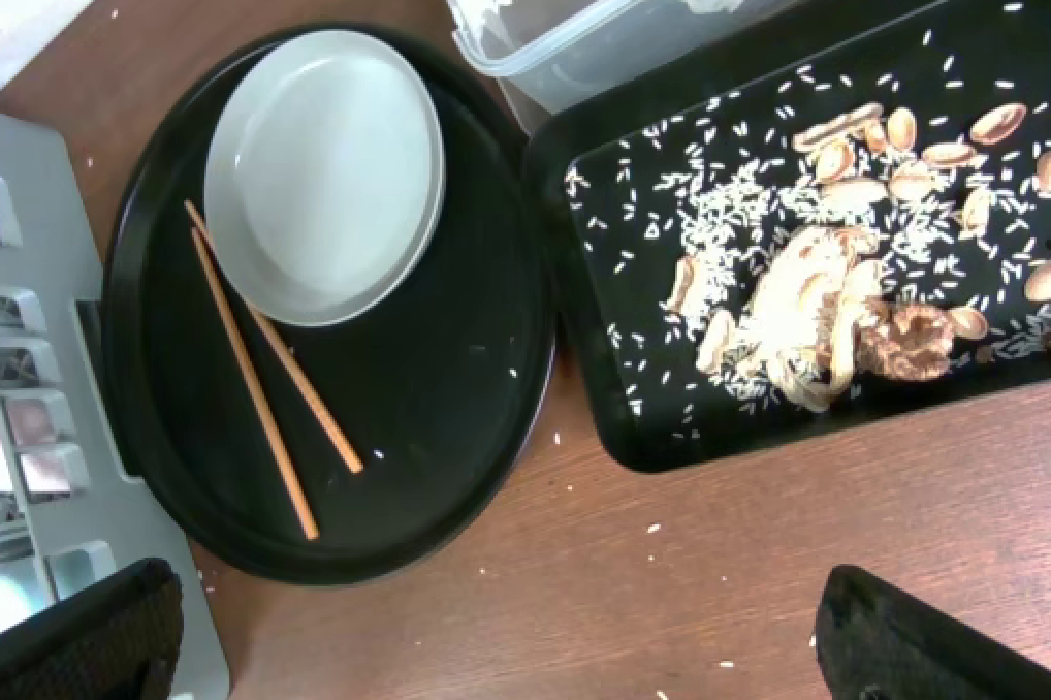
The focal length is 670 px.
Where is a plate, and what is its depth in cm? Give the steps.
Location: (325, 178)
Opposite edges: (324, 32), (324, 323)
Apparent span = 323 - 32 = 291 px
Physical span ≈ 18.7 cm
Depth = focal length · physical span / apparent span = 670 · 18.7 / 291 = 43.1 cm
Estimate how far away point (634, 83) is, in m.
0.335
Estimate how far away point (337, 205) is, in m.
0.441
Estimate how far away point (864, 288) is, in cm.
31.2
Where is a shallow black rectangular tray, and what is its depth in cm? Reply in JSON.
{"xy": [853, 34], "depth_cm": 32.0}
